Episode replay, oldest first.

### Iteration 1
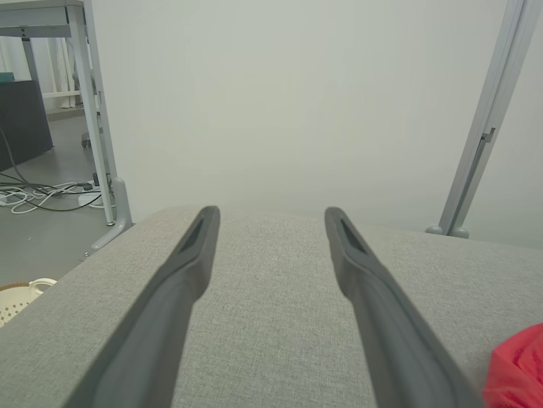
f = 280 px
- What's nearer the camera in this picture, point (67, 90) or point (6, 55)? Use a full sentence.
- Between point (67, 90) and point (6, 55), the one that comes first in depth is point (6, 55).
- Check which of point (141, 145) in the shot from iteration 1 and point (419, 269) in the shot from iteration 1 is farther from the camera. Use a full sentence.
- For point (141, 145) in the shot from iteration 1 versus point (419, 269) in the shot from iteration 1, the deeper object is point (141, 145) in the shot from iteration 1.
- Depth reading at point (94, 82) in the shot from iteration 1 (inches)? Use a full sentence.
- The range from the camera to point (94, 82) in the shot from iteration 1 is 33.4 in.

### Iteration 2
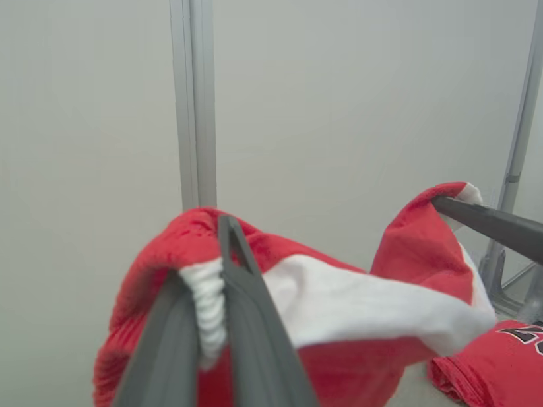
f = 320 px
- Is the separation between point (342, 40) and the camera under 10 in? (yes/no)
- no

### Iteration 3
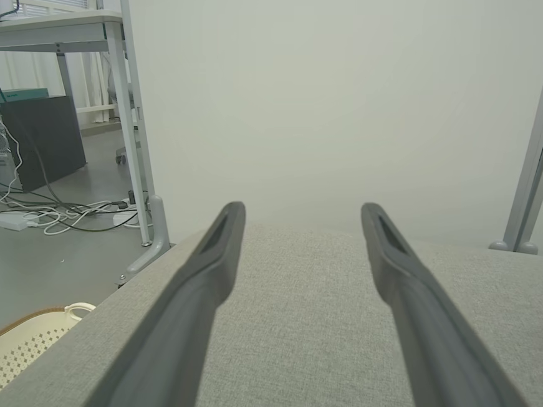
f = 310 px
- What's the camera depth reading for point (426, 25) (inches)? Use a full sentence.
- Point (426, 25) sits 22.2 in from the camera.
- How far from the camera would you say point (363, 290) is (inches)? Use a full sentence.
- Point (363, 290) has a depth from the camera of 13.6 in.
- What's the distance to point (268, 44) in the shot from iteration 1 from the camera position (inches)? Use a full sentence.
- The depth of point (268, 44) in the shot from iteration 1 is 25.1 in.
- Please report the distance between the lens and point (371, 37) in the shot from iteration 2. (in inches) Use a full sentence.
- Point (371, 37) in the shot from iteration 2 appears at a camera distance of 23.8 in.

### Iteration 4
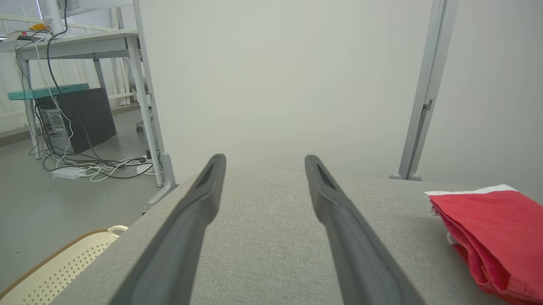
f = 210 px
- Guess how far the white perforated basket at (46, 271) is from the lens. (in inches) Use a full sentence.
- From the lens, the white perforated basket at (46, 271) is about 20.1 in away.
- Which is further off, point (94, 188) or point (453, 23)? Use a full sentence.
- In this photo, of point (94, 188) and point (453, 23), the more distant one is point (94, 188).
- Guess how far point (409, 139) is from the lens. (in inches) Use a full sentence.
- The z-distance from the camera to point (409, 139) is 27.4 in.
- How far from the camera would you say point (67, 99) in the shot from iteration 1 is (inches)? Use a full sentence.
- From where the picture was taken, point (67, 99) in the shot from iteration 1 is about 121.0 in away.
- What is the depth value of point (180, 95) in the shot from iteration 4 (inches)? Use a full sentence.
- From where the picture was taken, point (180, 95) in the shot from iteration 4 is about 32.9 in away.
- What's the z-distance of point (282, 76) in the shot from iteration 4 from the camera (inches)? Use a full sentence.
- The distance from the camera to point (282, 76) in the shot from iteration 4 is 28.2 in.
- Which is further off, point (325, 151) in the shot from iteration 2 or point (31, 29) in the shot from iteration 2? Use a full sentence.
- Of point (325, 151) in the shot from iteration 2 and point (31, 29) in the shot from iteration 2, the camera is farther from point (325, 151) in the shot from iteration 2.
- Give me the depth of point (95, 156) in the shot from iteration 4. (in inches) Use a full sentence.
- The distance from the camera to point (95, 156) in the shot from iteration 4 is 60.1 in.
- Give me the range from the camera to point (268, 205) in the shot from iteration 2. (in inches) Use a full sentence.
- The range from the camera to point (268, 205) in the shot from iteration 2 is 22.6 in.
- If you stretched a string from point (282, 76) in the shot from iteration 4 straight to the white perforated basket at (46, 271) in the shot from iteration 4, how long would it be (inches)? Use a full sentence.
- In the real scene, point (282, 76) in the shot from iteration 4 and the white perforated basket at (46, 271) in the shot from iteration 4 are separated by 34.9 in, point to point.
